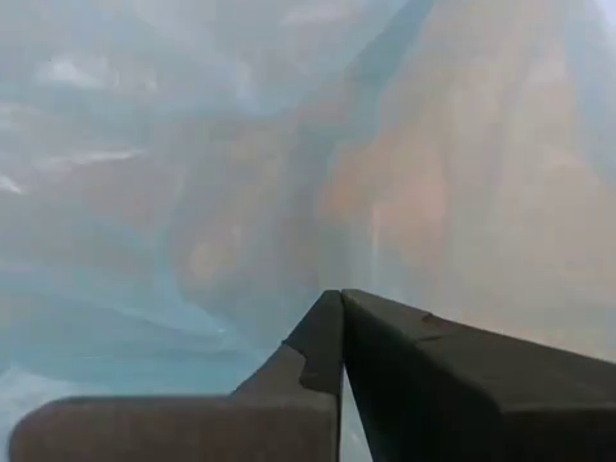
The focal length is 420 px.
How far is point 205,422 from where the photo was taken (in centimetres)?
3.5

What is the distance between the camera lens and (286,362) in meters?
0.07

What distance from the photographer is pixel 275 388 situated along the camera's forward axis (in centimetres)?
6.0

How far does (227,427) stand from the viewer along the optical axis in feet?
0.11

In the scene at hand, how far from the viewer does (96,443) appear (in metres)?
0.04

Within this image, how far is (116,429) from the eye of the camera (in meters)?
0.04
